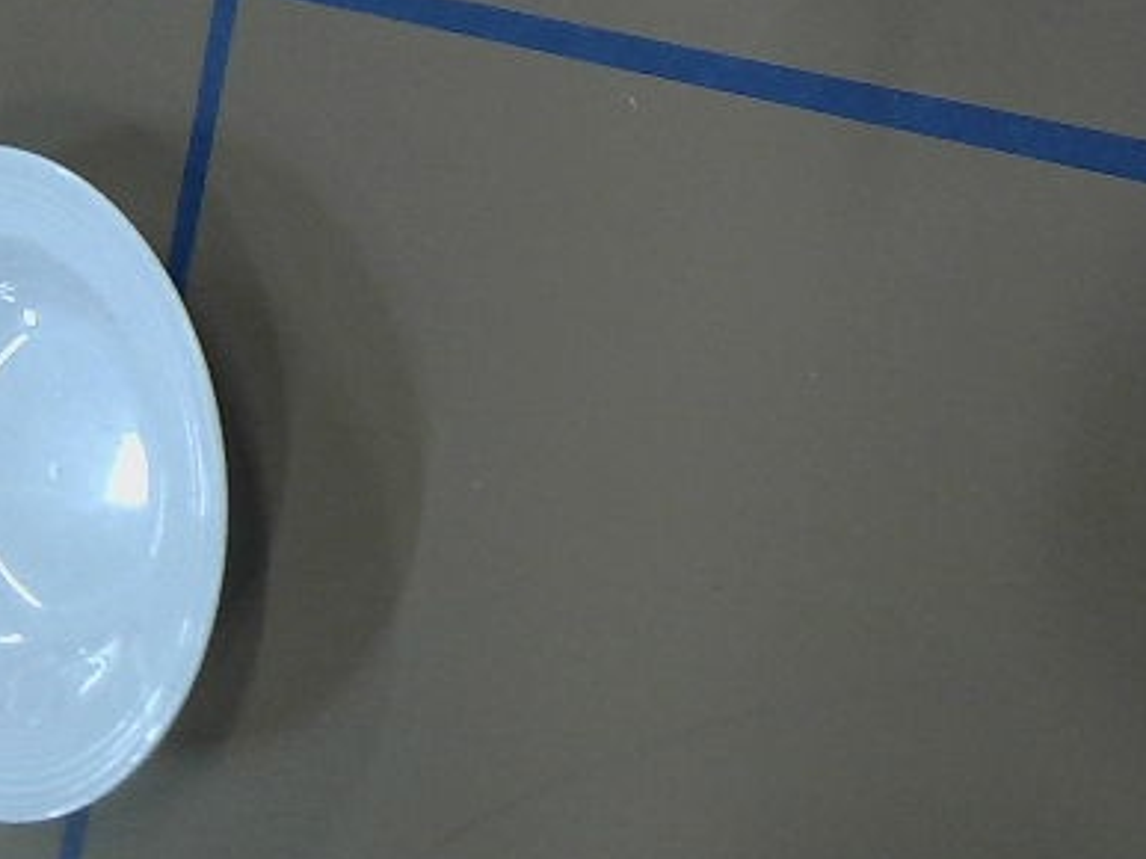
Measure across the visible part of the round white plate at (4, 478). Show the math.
Real span ≈ 21.9 cm
Edge pixels: (16, 149), (16, 821)
Span in pixels = 821 − 149 = 672 px
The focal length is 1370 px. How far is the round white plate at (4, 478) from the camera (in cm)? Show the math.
Depth = focal length × real span ÷ span in pixels = 1370 × 21.9 ÷ 672 = 44.6 cm
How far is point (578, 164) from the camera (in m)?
0.393
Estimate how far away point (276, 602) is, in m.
0.443
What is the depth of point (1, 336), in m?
0.479
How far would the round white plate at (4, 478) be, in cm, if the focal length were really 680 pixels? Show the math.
Depth = focal length × real span ÷ span in pixels = 680 × 21.9 ÷ 672 = 22.2 cm
